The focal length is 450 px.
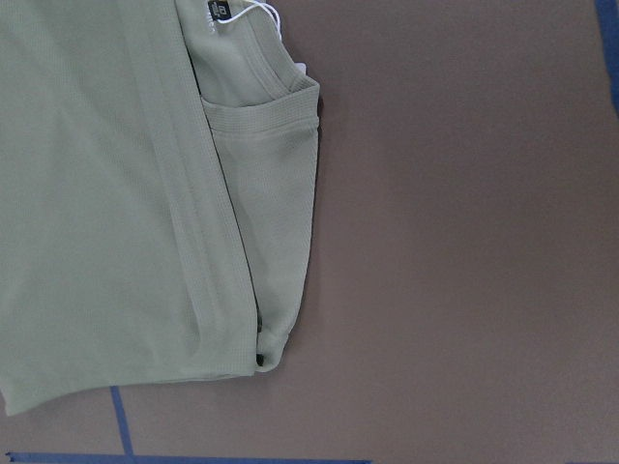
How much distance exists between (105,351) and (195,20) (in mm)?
270

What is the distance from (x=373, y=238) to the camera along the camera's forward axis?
11.41 inches

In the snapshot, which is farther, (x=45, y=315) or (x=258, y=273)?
(x=45, y=315)

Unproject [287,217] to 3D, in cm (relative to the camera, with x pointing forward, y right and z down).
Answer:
(30.6, -1.6, -0.9)

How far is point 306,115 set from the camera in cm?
29.3

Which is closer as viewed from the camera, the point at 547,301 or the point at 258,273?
the point at 547,301

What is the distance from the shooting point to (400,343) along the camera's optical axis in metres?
0.290

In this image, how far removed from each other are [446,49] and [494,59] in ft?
0.092

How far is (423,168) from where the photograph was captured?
0.903 ft

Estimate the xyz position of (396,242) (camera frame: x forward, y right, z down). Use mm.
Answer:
(285, 54, 7)

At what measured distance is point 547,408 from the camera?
0.861 ft

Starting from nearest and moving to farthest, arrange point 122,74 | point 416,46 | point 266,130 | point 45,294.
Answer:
1. point 416,46
2. point 266,130
3. point 122,74
4. point 45,294

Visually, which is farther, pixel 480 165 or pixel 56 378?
pixel 56 378

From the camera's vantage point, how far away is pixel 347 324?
11.83 inches

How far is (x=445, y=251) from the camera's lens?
27.5cm

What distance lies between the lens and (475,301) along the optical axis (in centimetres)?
27.1

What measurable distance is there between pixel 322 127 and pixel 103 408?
301mm

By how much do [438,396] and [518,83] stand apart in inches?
7.68

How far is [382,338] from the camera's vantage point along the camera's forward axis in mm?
293

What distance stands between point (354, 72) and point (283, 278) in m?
0.145

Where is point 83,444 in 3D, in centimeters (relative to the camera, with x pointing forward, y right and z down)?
(39.4, -20.1, 18.9)

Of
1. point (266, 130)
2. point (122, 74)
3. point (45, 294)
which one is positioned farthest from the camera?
point (45, 294)

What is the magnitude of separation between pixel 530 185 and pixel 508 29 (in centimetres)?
8.9
